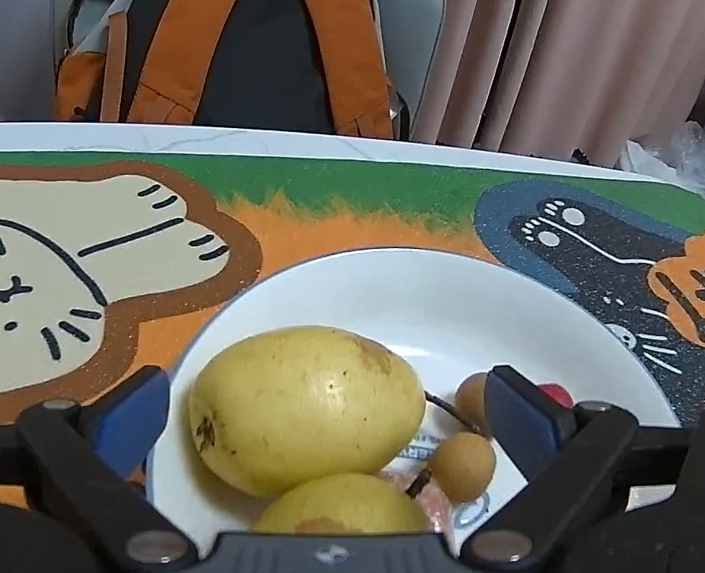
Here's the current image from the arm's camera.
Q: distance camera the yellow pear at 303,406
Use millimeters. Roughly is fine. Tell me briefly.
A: Its depth is about 171 mm.
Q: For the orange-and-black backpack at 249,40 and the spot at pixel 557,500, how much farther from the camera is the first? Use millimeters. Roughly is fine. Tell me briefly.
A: Close to 481 mm.
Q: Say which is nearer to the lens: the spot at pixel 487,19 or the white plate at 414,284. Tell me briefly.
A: That would be the white plate at 414,284.
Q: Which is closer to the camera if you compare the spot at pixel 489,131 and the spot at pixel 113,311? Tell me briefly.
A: The spot at pixel 113,311 is nearer the lens.
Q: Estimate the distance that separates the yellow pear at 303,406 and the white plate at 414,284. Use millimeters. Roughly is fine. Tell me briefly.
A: It comes to 106 mm.
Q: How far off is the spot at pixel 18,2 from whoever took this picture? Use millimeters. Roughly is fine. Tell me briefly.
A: Approximately 756 mm.
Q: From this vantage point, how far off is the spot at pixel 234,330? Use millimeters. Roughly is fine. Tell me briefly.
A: That's 221 mm.
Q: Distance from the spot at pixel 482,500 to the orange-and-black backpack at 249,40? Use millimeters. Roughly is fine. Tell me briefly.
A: Looks like 497 mm.
